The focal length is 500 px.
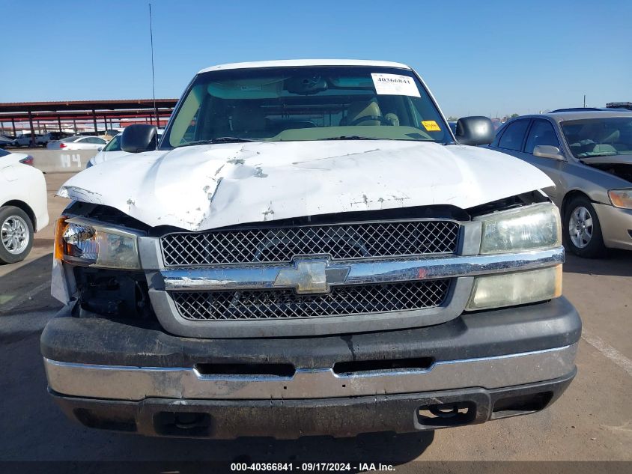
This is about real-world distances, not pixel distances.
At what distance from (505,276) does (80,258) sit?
1.72 metres

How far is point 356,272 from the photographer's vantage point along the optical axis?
6.27 ft

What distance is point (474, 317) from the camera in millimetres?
1983

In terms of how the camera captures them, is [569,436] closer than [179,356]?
No

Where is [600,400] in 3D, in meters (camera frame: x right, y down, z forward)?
(1.70, 0.98, 3.00)

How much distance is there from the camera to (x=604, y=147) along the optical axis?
21.7ft

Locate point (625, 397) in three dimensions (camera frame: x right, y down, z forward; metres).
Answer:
(1.86, 0.97, 3.01)

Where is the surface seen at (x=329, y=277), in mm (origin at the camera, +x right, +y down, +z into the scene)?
(49, 153, 1898)

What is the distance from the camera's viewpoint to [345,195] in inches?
76.9

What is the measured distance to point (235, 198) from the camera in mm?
1985

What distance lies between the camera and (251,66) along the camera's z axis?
12.3 feet

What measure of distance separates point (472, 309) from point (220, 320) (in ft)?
3.28

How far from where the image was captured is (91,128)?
64646 millimetres

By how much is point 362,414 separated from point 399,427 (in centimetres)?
16

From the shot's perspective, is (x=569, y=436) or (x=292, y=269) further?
(x=569, y=436)

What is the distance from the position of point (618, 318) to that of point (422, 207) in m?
3.18

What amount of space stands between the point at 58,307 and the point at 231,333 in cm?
357

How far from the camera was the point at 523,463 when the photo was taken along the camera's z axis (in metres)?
2.45

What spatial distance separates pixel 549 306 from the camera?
6.77 ft

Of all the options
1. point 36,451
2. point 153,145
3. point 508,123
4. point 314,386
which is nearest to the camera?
point 314,386

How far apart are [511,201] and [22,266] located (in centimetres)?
620

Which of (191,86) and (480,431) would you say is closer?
(480,431)

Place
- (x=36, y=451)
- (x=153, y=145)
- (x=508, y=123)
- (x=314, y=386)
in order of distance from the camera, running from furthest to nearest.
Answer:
(x=508, y=123) → (x=153, y=145) → (x=36, y=451) → (x=314, y=386)
